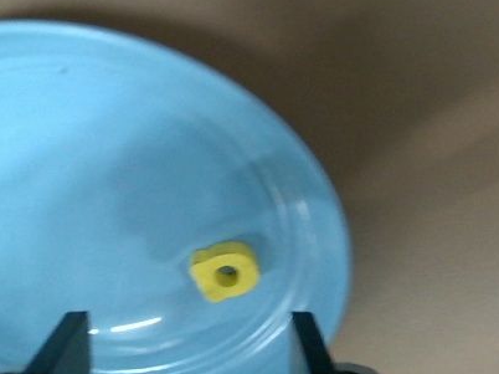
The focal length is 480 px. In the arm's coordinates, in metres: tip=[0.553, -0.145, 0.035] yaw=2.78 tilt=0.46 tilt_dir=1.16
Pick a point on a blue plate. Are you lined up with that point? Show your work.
Blue plate: at (21, 173)
Where the gripper would land: (195, 267)
Gap right in the picture ≈ -0.062 m
Gap up in the picture ≈ 0.042 m
Picture right, in the arm's axes = (cos(yaw), sin(yaw)) = (cos(2.78), sin(2.78)) = (-0.935, 0.354)
Picture up, in the arm's axes = (-sin(yaw), cos(yaw)) = (-0.354, -0.935)
Move = gap right × picture right + gap up × picture up = -0.062 × (-0.935, 0.354) + 0.042 × (-0.354, -0.935) = (0.043, -0.061) m
Goal = tip + move = (0.553, -0.145) + (0.043, -0.061) = (0.596, -0.206) m
Length of the move = √(0.043² + (-0.061)²) = 0.075 m
Lined up (within 0.02 m)? 0.075 ≥ 0.02, so no
